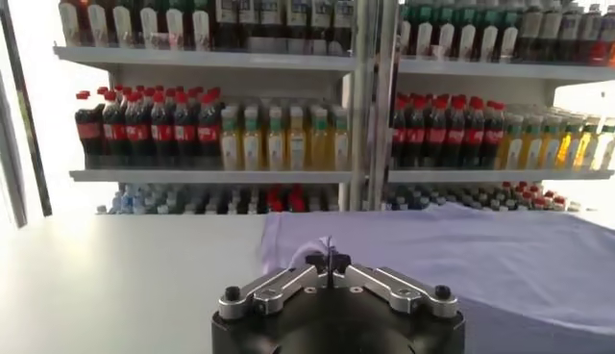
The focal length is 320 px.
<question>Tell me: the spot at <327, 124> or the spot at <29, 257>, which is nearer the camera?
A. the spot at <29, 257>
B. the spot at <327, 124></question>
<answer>A</answer>
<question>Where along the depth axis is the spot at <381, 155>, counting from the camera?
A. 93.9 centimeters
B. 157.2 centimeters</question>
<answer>A</answer>
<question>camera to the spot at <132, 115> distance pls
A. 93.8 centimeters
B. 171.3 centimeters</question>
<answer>A</answer>
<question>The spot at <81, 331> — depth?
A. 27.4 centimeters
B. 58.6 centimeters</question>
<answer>A</answer>
